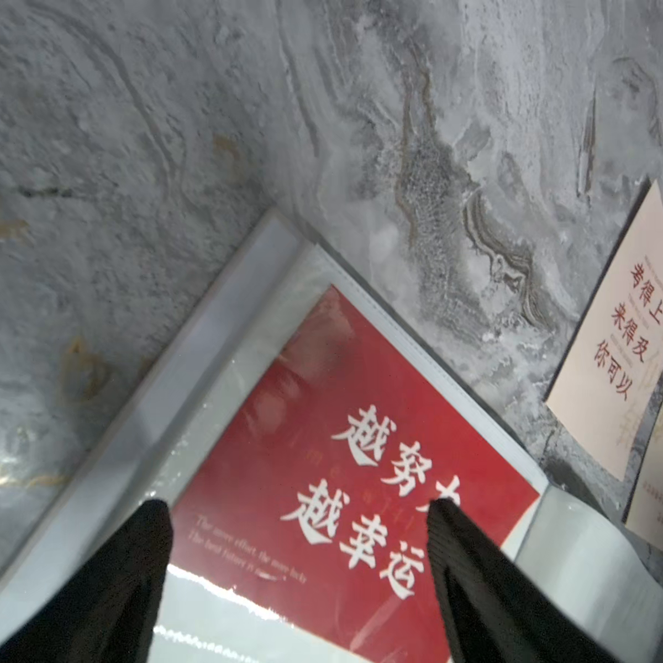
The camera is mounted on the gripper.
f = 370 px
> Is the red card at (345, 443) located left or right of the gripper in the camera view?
Right
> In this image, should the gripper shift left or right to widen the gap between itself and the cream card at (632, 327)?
Left
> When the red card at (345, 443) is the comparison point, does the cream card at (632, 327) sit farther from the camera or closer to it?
Farther
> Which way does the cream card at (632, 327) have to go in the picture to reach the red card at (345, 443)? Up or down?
Down
